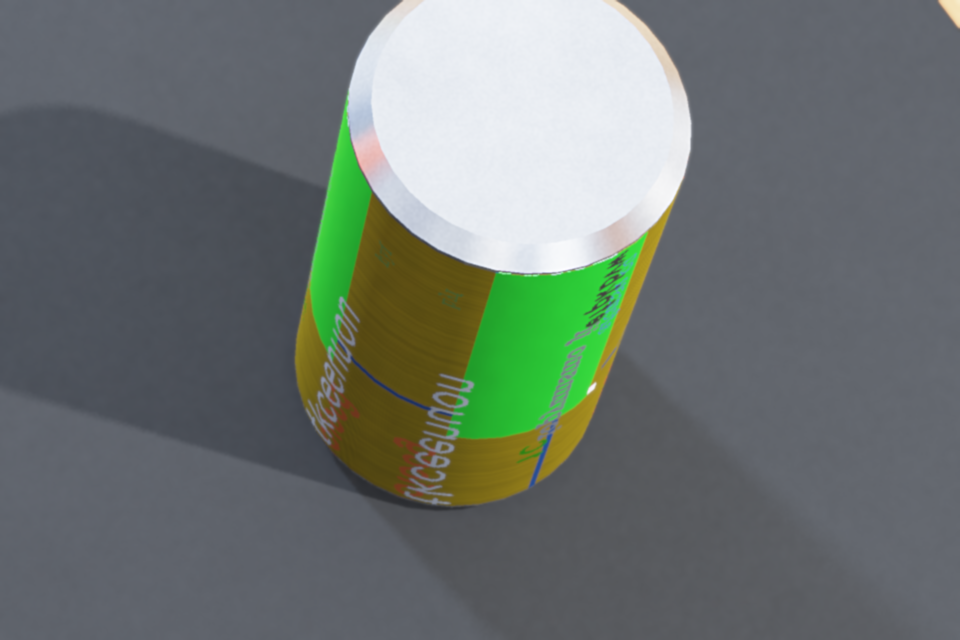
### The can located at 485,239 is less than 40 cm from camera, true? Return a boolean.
False

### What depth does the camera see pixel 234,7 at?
Around 90.2 cm

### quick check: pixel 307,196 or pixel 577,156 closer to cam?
Pixel 577,156

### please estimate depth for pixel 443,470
Around 83.5 cm

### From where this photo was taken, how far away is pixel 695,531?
Around 86.2 cm

